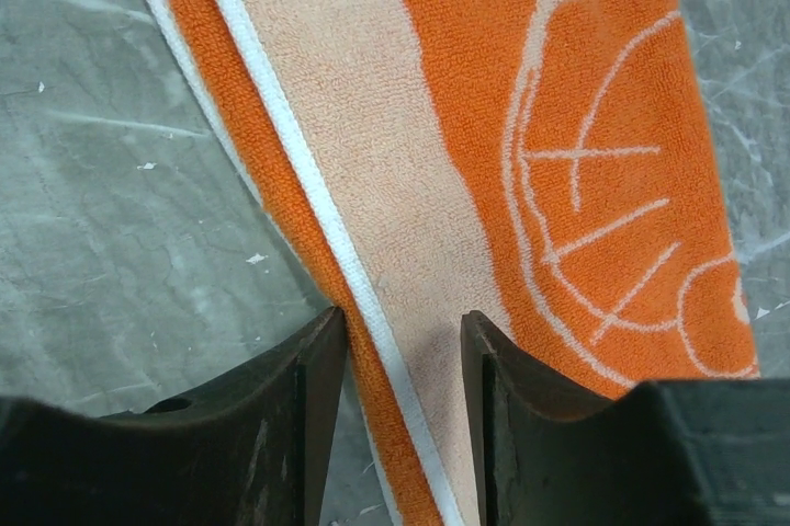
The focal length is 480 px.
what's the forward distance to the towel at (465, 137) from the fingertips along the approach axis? Around 0.052 metres forward.
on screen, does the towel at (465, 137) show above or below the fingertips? In the shot, the towel at (465, 137) is above the fingertips.
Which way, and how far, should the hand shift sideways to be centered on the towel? 0.020 metres to the right to line up with the towel.
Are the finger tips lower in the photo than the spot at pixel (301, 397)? No.
